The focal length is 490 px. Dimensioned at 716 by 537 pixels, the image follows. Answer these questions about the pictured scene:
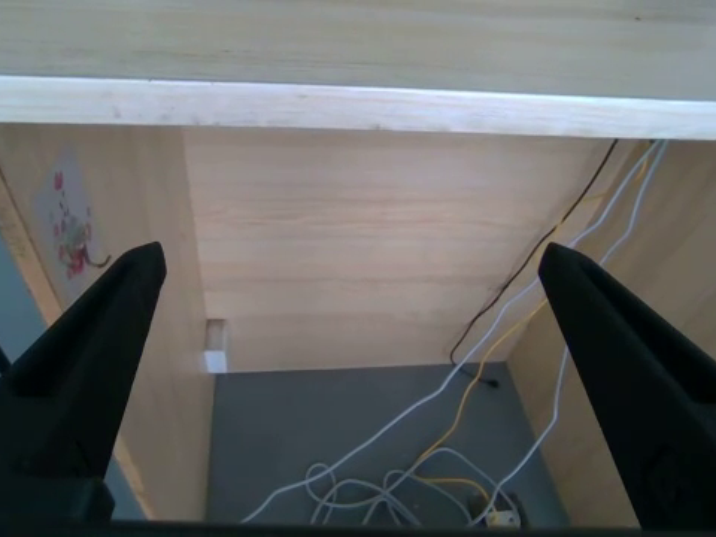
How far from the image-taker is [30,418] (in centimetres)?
7.2

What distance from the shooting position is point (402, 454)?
1.078 meters

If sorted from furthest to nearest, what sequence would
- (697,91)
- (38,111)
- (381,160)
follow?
(381,160)
(697,91)
(38,111)

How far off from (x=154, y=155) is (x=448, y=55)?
0.394 metres

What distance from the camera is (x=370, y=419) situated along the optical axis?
111.3 cm

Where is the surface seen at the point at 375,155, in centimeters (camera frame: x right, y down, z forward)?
(2.5, -17.7, 78.8)

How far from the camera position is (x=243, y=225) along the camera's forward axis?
0.834 meters

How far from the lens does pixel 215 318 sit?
0.991m

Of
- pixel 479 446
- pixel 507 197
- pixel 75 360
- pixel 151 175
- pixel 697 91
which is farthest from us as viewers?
pixel 479 446

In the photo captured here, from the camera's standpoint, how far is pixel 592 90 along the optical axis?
222 millimetres

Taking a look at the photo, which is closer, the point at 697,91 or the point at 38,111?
the point at 38,111

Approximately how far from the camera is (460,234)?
3.090 feet

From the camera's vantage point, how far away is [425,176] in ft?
2.740

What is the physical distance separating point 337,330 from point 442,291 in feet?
0.792

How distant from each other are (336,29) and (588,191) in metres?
0.783

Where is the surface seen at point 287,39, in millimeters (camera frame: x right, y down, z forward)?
(-32, -102, 221)

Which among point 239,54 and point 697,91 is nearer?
point 239,54

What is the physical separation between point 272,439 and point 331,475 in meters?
0.148

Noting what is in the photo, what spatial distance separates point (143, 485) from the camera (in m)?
0.456

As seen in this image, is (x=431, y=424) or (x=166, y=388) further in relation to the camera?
(x=431, y=424)

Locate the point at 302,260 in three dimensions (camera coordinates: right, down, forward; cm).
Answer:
(-10.7, -1.3, 92.0)

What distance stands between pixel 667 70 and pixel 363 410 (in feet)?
3.246

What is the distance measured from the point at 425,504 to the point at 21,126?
1020mm
